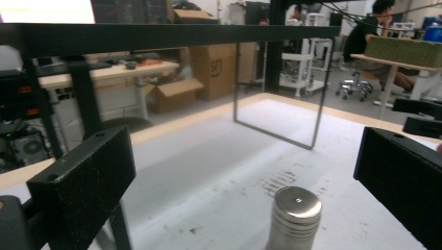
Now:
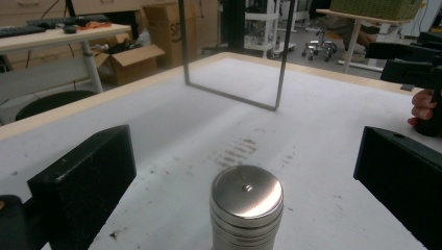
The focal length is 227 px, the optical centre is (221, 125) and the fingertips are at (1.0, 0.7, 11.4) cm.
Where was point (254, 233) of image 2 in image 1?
[303, 228]
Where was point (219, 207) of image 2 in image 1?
[281, 209]
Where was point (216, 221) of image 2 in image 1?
[277, 219]
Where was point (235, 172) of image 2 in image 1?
[288, 190]
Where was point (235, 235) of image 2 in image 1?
[290, 229]
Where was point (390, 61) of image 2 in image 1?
[410, 117]
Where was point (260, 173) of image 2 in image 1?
[305, 192]
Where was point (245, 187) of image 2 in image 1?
[296, 199]
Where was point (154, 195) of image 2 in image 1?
[219, 206]
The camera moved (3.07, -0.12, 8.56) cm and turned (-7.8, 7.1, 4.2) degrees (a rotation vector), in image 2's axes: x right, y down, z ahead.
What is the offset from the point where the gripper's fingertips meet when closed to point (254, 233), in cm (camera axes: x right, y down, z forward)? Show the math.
Match in image 1: (303, 228)
Lens distortion: small
Corrected for the turn = (303, 228) rotated by (7.8, -7.1, -4.2) degrees = (275, 185)
Disparity in y = 185 − 233 = -48 px
Pixels from centre = 185 − 125 = 60 px
Depth = (focal length × move down − pixels from centre × move ahead) ÷ disparity = (227 × (-0.12) − 60 × 8.56) ÷ (-48) = (-27.24 − 513.6) ÷ (-48) = -540.84 ÷ (-48) = 11.3 cm
Right of the camera = (x − centre x) × depth ÷ focal length = (254 − 221) × 11.3 ÷ 227 = 1.6 cm
Down from the camera = (y − centre y) × depth ÷ focal length = (233 − 125) × 11.3 ÷ 227 = 5.4 cm
Offset = (right, down, depth) − fingertips = (1.6, 5.4, 11.3) − (1.0, 0.7, 11.4) = (0.6, 4.7, -0.1) cm
Between the fingers? no
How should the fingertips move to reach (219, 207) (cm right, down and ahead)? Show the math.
Match in image 1: (281, 209)
Lens distortion: small
Corrected for the turn = (281, 209) rotated by (7.8, -7.1, -4.2) degrees = (255, 170)
Disparity in y = 170 − 207 = -37 px
Pixels from centre = 170 − 125 = 45 px
Depth = (focal length × move down − pixels from centre × move ahead) ÷ disparity = (227 × (-0.12) − 45 × 8.56) ÷ (-37) = (-27.24 − 385.2) ÷ (-37) = -412.44 ÷ (-37) = 11.1 cm
Right of the camera = (x − centre x) × depth ÷ focal length = (219 − 221) × 11.1 ÷ 227 = -0.1 cm
Down from the camera = (y − centre y) × depth ÷ focal length = (207 − 125) × 11.1 ÷ 227 = 4.0 cm
Offset = (right, down, depth) − fingertips = (-0.1, 4.0, 11.1) − (1.0, 0.7, 11.4) = (-1.1, 3.3, -0.3) cm
Between the fingers? no
